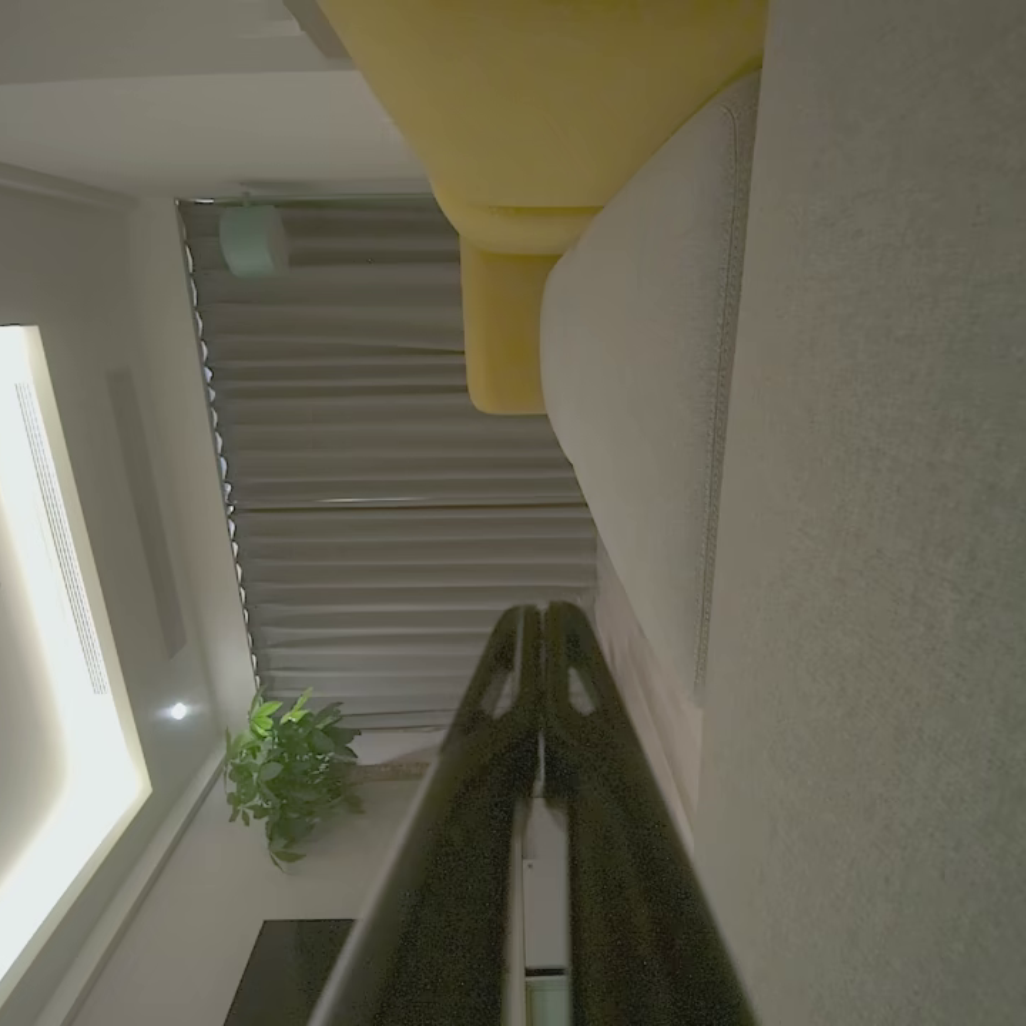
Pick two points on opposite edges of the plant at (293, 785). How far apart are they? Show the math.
Actual span ≈ 73.9 cm
Opposite edges: (290, 709), (296, 860)
Apparent span = √((296 - 290)² + (860 - 709)²) = 151 px
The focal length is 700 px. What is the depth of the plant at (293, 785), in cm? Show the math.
Distance from the camera = focal length · actual span / apparent span = 700 · 73.9 / 151 = 342.6 cm
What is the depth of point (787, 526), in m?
0.291
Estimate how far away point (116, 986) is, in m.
2.778
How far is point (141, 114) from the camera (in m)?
1.839
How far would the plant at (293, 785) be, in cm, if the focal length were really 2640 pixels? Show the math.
Distance from the camera = focal length · actual span / apparent span = 2640 · 73.9 / 151 = 1292.0 cm
